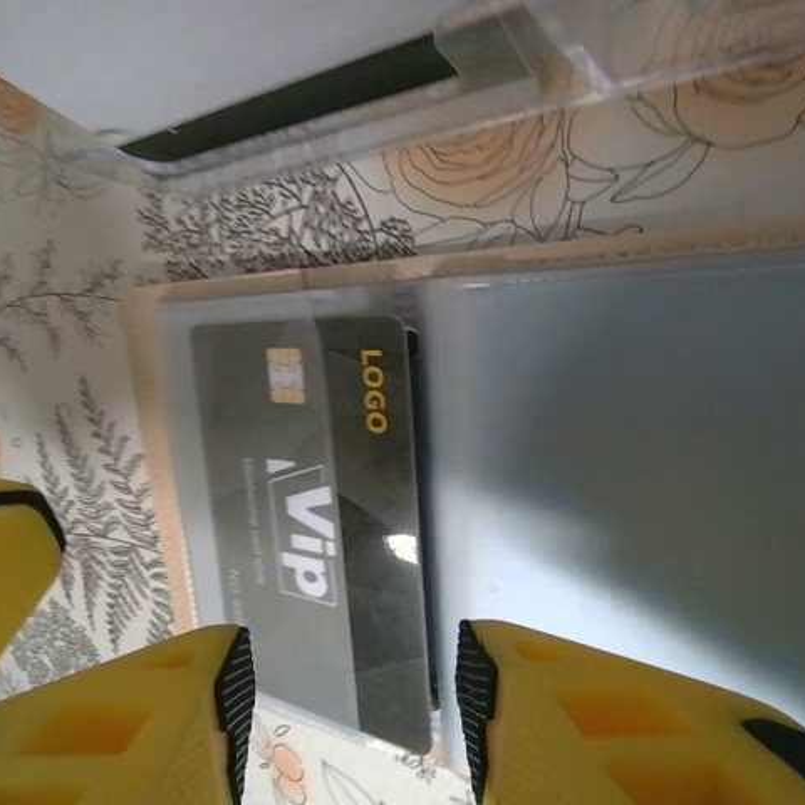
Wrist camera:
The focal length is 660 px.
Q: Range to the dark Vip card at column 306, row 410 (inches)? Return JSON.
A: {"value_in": 5.1}
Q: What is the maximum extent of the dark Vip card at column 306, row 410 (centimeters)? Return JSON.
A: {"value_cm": 8.7}
